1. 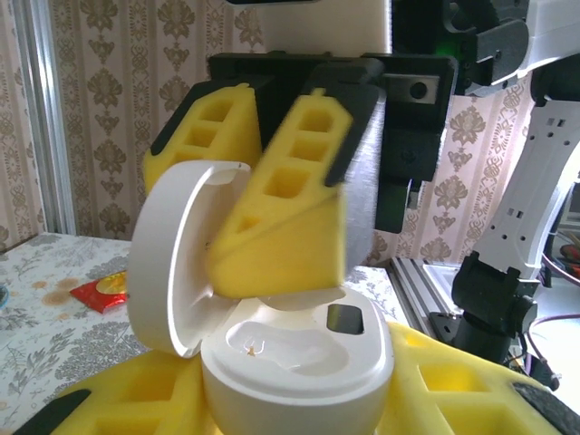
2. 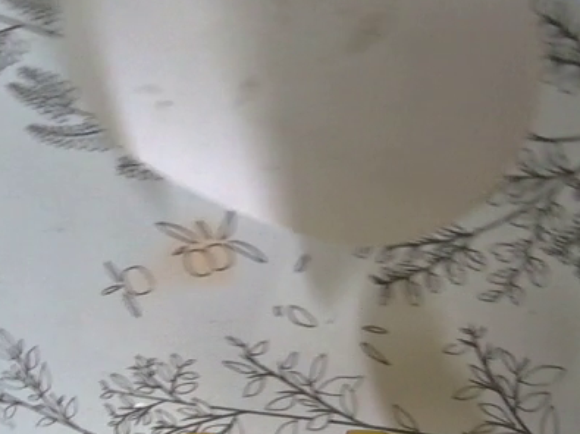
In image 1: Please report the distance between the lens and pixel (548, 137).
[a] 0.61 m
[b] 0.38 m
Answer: [b]
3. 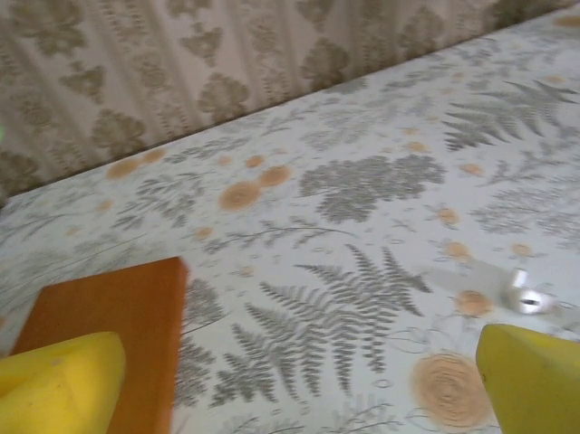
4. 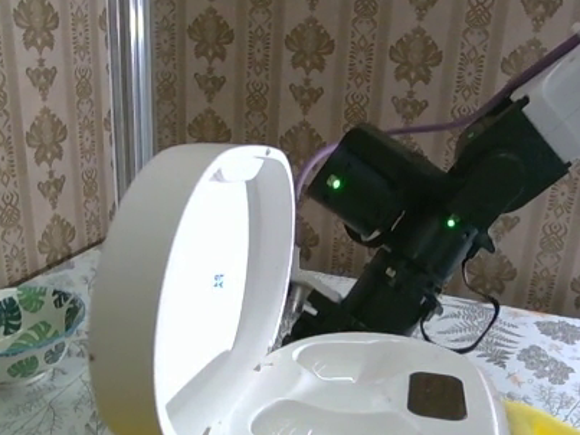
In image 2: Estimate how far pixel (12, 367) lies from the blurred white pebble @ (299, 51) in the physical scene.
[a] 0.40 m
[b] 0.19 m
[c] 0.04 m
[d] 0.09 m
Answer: [d]
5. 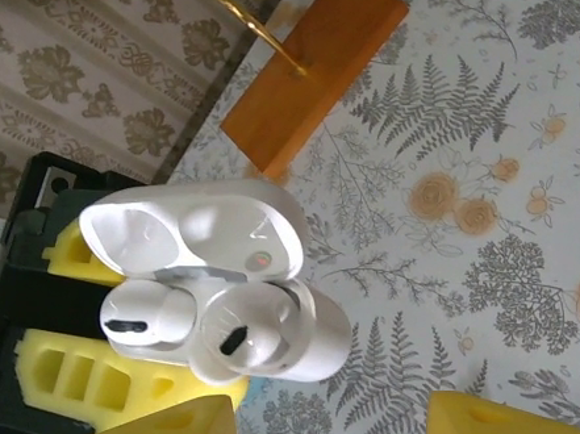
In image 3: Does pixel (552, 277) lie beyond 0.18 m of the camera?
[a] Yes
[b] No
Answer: [a]
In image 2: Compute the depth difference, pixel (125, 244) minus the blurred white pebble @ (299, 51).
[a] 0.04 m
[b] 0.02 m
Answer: [a]
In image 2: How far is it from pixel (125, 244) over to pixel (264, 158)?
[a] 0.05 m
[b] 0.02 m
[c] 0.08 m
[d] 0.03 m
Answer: [a]
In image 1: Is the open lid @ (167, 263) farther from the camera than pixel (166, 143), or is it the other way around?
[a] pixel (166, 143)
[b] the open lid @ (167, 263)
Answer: [a]
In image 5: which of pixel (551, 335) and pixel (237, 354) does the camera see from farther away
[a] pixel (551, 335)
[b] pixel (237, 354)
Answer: [a]
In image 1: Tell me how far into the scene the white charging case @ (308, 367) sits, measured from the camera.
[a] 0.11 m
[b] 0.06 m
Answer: [b]
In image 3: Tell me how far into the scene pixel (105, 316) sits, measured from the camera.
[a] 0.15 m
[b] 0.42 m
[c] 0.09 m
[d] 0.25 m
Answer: [d]
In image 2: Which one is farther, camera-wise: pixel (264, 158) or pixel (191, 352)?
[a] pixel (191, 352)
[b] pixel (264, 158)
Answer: [a]
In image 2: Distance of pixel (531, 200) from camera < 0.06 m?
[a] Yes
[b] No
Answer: [b]
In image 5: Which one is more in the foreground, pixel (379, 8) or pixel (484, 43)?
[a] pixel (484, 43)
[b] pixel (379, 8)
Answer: [a]
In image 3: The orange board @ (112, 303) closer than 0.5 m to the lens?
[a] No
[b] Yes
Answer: [b]
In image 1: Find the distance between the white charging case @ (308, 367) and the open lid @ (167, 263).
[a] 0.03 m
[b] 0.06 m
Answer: [a]
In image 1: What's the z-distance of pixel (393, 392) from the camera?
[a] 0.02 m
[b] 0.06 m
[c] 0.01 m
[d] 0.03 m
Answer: [b]
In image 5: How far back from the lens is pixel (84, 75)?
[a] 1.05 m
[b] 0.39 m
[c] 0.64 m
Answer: [c]
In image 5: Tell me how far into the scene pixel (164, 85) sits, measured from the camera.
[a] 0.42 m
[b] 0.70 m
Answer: [b]
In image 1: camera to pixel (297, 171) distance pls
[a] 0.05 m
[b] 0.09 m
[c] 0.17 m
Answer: [b]
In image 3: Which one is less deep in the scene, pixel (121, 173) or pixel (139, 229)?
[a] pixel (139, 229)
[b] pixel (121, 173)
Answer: [a]
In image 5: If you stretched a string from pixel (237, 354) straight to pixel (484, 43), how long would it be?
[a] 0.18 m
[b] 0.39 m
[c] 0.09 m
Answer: [b]
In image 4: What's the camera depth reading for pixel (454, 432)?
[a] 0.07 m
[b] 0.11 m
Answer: [a]
